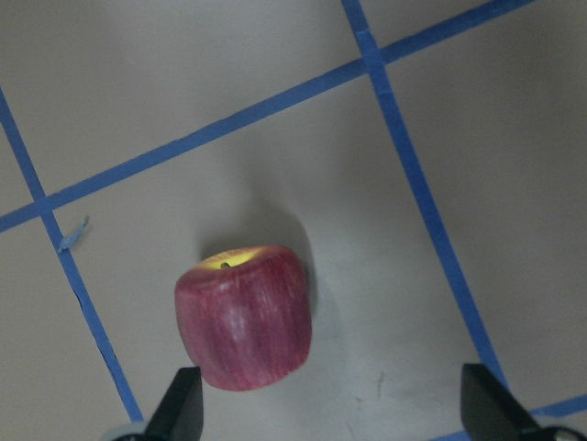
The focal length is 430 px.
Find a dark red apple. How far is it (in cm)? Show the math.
Location: (241, 302)
Endpoints: (178, 330), (308, 308)
Span in pixels = sqrt((308 - 178)^2 + (330 - 308)^2) = 132 px
Actual span ≈ 7.1 cm
Distance from the camera = focal length * actual span / span in pixels = 430 * 7.1 / 132 = 23.1 cm
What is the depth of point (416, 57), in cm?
24.8
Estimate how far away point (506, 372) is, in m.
0.264
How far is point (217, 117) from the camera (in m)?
0.266
